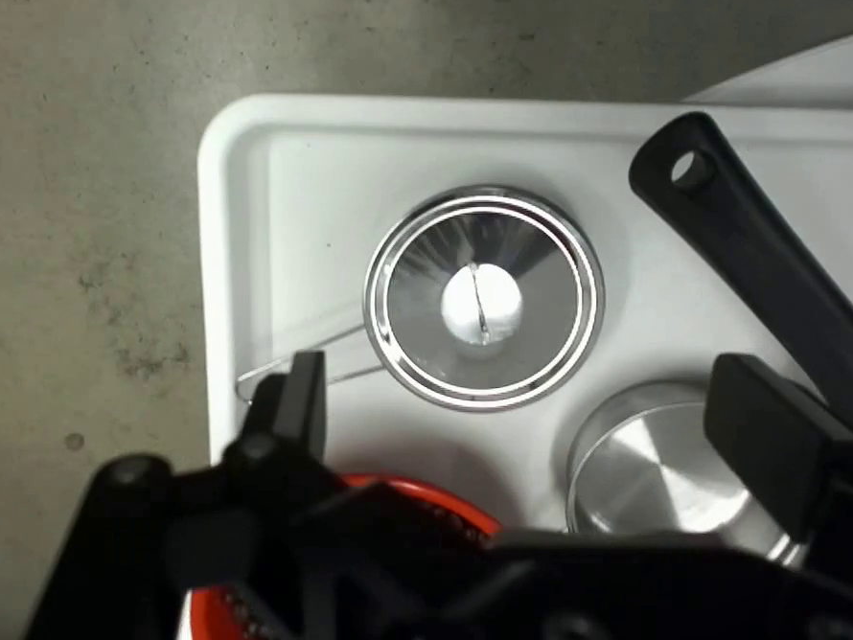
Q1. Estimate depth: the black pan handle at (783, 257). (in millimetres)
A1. about 226 millimetres

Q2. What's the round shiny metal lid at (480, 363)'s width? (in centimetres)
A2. about 9.9 centimetres

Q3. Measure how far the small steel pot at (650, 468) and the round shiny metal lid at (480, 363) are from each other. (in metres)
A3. about 0.097 metres

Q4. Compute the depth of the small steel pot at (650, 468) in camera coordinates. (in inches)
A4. about 12.7 inches

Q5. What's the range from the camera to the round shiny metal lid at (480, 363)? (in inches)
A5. about 12.0 inches

